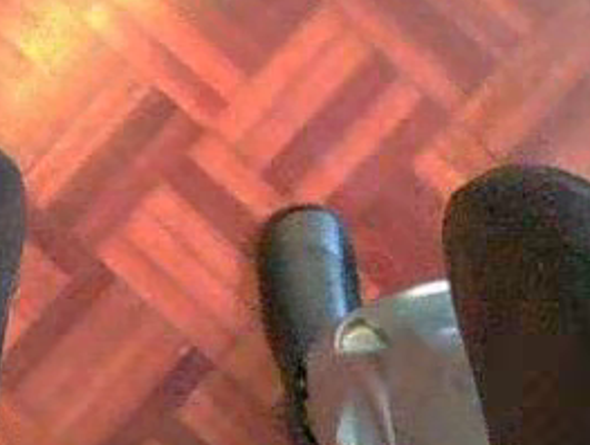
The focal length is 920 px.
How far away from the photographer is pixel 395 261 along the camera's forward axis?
691 millimetres

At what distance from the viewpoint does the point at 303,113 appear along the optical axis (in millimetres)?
675

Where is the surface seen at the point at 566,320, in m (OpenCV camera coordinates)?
(0.022, 0.008, 0.080)

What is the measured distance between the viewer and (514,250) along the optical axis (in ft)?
0.301

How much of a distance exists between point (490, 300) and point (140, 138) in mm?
591

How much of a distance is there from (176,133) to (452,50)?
0.212 metres

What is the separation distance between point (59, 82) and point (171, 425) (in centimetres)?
27.5

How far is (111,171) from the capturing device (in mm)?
673

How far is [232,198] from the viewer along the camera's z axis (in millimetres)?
679

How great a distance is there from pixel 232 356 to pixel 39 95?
243 mm

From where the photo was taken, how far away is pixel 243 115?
2.206 ft

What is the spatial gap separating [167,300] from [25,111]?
17.7 cm

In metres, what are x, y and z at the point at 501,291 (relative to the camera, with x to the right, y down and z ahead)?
(0.020, 0.007, 0.095)

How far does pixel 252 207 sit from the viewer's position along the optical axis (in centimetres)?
68.0

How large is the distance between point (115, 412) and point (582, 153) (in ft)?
1.307

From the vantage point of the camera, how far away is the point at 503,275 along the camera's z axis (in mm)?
95

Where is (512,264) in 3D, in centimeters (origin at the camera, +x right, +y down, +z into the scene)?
(2.1, 0.4, 9.2)

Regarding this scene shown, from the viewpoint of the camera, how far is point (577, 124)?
0.694m
